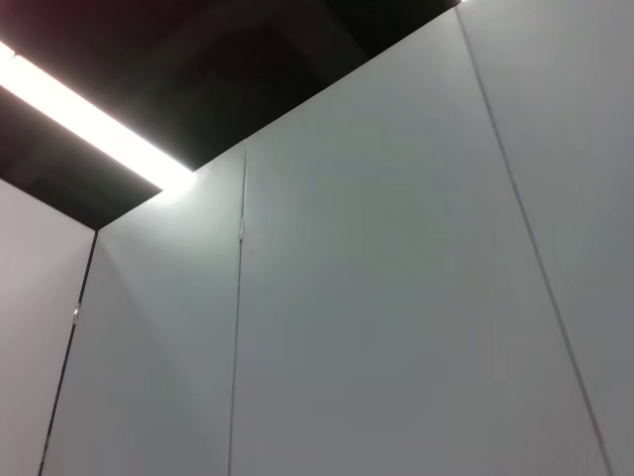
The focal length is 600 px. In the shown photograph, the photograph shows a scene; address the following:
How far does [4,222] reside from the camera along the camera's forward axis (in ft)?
3.356

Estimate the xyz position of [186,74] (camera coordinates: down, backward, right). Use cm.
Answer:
(-70.2, -258.1, -58.7)

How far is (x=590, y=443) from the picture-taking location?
44.9 centimetres

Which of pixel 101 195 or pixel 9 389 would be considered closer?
pixel 9 389

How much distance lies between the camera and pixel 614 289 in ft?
1.602

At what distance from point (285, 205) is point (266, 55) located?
1827mm

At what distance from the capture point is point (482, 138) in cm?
64.8

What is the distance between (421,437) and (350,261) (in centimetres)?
22.4

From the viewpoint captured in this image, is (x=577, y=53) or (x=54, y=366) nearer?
(x=577, y=53)

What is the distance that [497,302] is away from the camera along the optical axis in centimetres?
54.9

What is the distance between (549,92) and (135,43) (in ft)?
7.195

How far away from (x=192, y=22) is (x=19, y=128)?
1240 millimetres

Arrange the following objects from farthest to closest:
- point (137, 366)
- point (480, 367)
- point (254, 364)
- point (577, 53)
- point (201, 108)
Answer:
1. point (201, 108)
2. point (137, 366)
3. point (254, 364)
4. point (577, 53)
5. point (480, 367)

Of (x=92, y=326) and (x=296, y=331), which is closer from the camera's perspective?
(x=296, y=331)

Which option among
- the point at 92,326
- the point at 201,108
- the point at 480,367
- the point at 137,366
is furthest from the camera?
the point at 201,108

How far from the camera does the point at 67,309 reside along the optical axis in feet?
3.454

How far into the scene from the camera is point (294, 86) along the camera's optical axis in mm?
2625

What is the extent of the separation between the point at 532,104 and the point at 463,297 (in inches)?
8.54

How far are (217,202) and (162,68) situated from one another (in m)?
1.820

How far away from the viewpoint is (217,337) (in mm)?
790

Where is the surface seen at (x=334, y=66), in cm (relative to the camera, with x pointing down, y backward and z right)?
(-72.7, -254.2, 4.4)

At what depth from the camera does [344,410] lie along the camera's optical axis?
60.5 cm

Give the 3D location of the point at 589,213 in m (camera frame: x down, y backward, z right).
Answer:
(-0.022, -0.531, 0.233)
